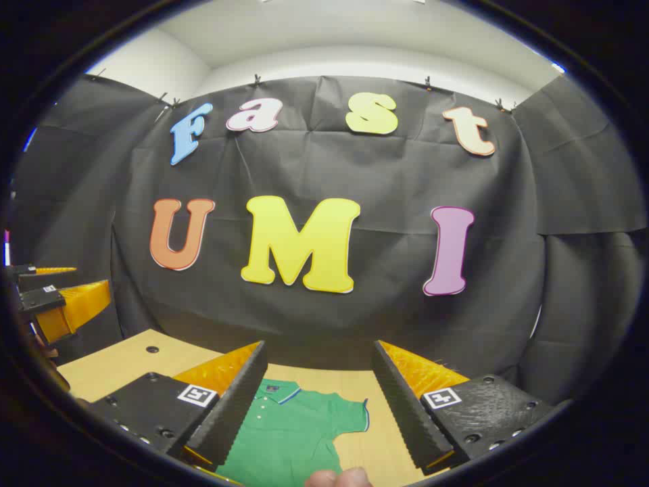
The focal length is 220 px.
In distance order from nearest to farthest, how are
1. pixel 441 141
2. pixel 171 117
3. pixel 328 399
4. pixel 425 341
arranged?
1. pixel 328 399
2. pixel 425 341
3. pixel 441 141
4. pixel 171 117

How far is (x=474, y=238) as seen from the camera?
592 mm

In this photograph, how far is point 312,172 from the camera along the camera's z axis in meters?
0.674

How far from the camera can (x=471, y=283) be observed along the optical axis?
584mm

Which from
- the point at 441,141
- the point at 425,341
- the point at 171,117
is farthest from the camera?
the point at 171,117

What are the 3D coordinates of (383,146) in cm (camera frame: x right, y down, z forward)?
(21.0, -39.3, 68.2)

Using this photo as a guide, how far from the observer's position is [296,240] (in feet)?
2.080

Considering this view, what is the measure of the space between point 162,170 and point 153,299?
0.614 m

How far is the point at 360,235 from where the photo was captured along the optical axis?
625 mm

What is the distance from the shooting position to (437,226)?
1.984 feet

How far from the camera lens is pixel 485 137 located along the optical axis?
649 mm

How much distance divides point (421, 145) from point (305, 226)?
1.813 ft

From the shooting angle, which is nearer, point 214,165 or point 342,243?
point 342,243

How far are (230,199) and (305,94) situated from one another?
630mm

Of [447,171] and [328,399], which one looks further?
[447,171]

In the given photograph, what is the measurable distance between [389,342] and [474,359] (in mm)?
376

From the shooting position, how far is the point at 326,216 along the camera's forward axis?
2.094ft

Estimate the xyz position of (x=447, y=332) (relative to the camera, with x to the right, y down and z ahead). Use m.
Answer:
(0.420, 0.340, 0.595)

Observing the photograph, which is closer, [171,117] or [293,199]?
[293,199]

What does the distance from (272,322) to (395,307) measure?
1.251 ft

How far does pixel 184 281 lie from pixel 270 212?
0.405 meters

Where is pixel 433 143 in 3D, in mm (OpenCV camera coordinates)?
(421, -442, 677)

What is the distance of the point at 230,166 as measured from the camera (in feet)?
2.278
